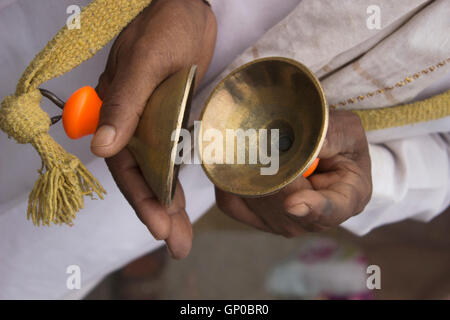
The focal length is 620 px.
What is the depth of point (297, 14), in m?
0.372
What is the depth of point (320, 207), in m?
0.368
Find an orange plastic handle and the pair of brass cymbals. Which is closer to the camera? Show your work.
Orange plastic handle: at (82, 113), depth ≈ 33.2 cm
Pair of brass cymbals: at (235, 111), depth ≈ 36.7 cm
Compare the depths: 33.2 < 36.7
Closer: orange plastic handle
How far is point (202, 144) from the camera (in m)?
0.356
